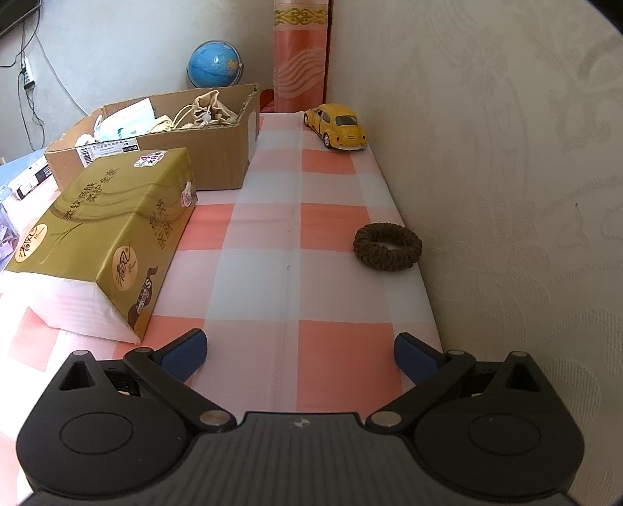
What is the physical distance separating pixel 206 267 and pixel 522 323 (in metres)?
0.186

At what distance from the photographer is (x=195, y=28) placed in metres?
0.812

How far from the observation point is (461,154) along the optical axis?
0.144 m

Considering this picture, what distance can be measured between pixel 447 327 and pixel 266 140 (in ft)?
0.948

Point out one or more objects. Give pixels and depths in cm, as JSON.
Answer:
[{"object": "brown hair scrunchie", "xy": [388, 246], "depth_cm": 19.3}]

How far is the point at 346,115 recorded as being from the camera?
1.006 ft

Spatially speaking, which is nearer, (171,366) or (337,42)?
(171,366)

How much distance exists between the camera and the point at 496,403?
5.4 centimetres

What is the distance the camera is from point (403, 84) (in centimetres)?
21.5

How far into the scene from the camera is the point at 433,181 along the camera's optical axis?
7.14 inches

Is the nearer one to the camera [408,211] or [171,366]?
[171,366]

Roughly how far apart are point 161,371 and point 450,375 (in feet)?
0.274

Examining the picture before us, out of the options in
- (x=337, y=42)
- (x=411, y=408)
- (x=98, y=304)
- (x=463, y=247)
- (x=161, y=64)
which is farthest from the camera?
(x=161, y=64)

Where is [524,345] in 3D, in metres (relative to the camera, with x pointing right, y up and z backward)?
(0.094, -0.033, -0.093)

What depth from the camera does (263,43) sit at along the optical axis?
89.9 cm

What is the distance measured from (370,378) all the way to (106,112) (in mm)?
434

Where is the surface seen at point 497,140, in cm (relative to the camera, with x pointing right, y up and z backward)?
(9.6, 6.3, -11.0)

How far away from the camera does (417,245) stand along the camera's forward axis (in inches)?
7.26
